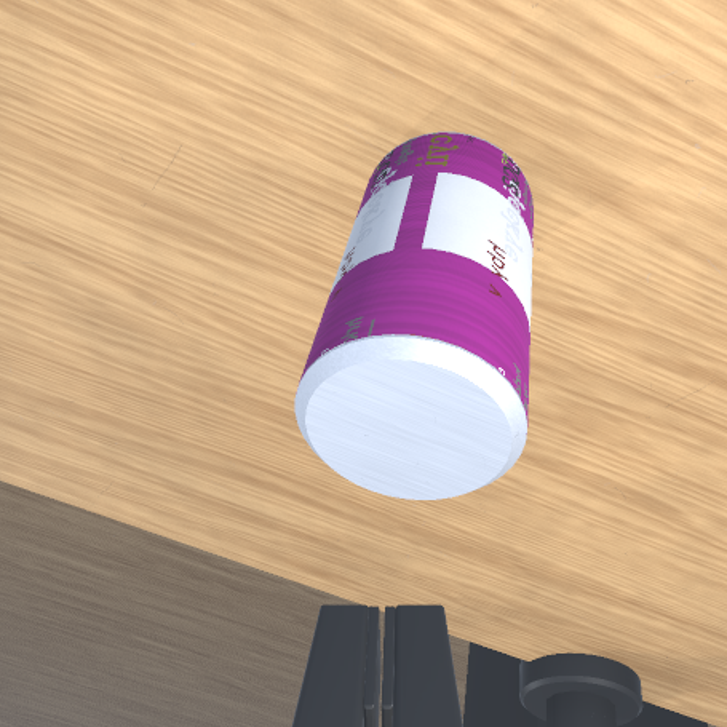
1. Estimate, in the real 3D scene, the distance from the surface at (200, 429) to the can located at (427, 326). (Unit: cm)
25.6 centimeters
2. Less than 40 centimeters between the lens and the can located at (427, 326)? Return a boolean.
true
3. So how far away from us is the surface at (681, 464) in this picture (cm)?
36.3 centimeters
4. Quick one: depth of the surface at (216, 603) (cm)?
238.6 centimeters
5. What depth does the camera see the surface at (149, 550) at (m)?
2.221 meters
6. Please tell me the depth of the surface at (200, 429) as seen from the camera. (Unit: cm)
41.3 centimeters
